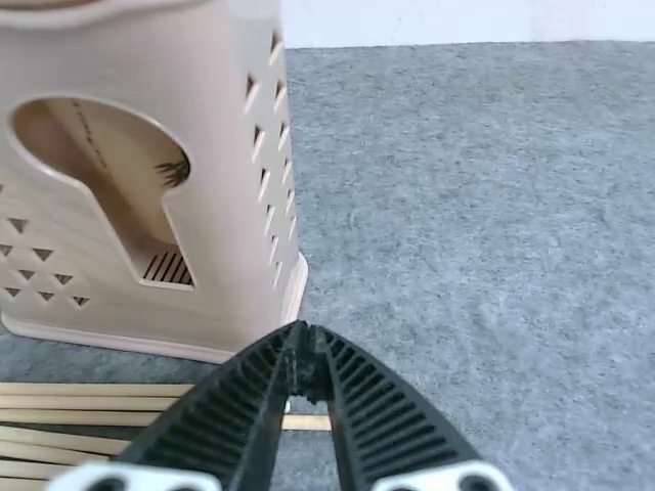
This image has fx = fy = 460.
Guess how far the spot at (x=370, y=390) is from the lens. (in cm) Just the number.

9.7

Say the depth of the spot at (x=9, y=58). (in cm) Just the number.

10.1

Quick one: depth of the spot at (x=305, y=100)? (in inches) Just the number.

14.1

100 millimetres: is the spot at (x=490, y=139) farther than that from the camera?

yes

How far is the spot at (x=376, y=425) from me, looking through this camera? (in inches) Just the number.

3.4

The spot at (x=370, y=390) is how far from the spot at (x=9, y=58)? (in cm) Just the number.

10.7

